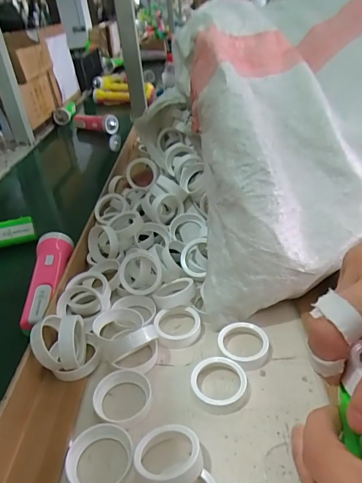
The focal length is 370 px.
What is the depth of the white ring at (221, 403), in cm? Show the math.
Edge pixels: (190, 385), (250, 385)
Actual size ≈ 5.7 cm
Size in the image = 250 − 190 = 60 px
Distance from the camera = focal length × actual size ÷ size in the image = 370 × 5.7 ÷ 60 = 35.1 cm
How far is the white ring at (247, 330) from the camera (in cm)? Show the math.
Edge pixels: (217, 341), (268, 341)
Actual size ≈ 5.4 cm
Size in the image = 268 − 217 = 51 px
Distance from the camera = focal length × actual size ÷ size in the image = 370 × 5.4 ÷ 51 = 39.2 cm
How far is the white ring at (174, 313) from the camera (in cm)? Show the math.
Edge pixels: (153, 326), (201, 326)
Actual size ≈ 5.4 cm
Size in the image = 201 − 153 = 48 px
Distance from the camera = focal length × actual size ÷ size in the image = 370 × 5.4 ÷ 48 = 41.6 cm
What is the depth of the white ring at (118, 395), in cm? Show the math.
Edge pixels: (92, 398), (151, 398)
Actual size ≈ 5.6 cm
Size in the image = 151 − 92 = 59 px
Distance from the camera = focal length × actual size ÷ size in the image = 370 × 5.6 ÷ 59 = 35.1 cm
